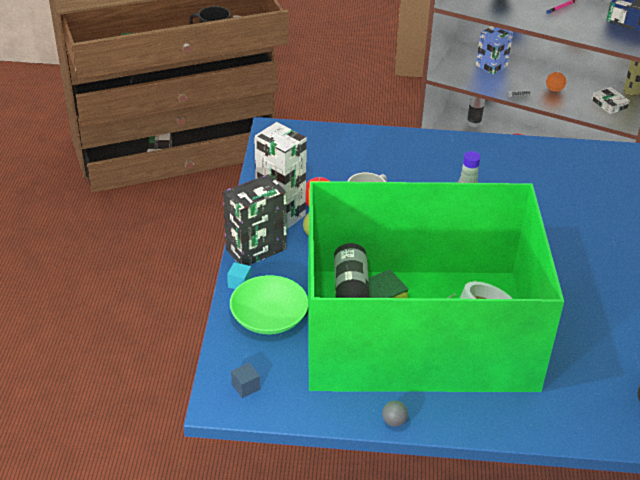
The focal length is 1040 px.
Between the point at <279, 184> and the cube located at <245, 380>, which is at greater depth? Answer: The point at <279, 184> is farther.
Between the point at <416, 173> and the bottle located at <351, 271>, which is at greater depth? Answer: The point at <416, 173> is farther.
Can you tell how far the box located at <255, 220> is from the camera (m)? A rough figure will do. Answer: About 1.9 m.
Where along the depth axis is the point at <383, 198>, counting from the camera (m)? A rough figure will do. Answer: 1.9 m, roughly.
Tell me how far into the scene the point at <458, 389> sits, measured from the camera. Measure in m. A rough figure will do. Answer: 1.8 m, roughly.
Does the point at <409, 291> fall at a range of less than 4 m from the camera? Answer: Yes.
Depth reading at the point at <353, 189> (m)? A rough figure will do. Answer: Somewhere near 1.9 m.
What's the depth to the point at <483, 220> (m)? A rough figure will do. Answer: 1.9 m or so.
